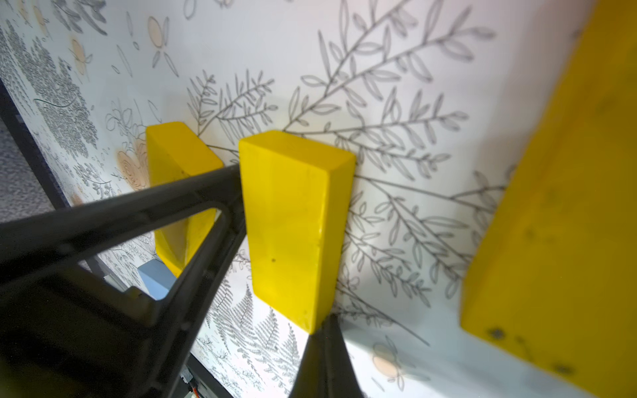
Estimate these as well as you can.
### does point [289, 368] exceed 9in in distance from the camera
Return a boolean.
False

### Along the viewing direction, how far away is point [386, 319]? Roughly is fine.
3in.

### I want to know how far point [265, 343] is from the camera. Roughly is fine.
6in.

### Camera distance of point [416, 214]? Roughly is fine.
2in.

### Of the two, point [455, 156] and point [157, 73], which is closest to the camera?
Point [455, 156].

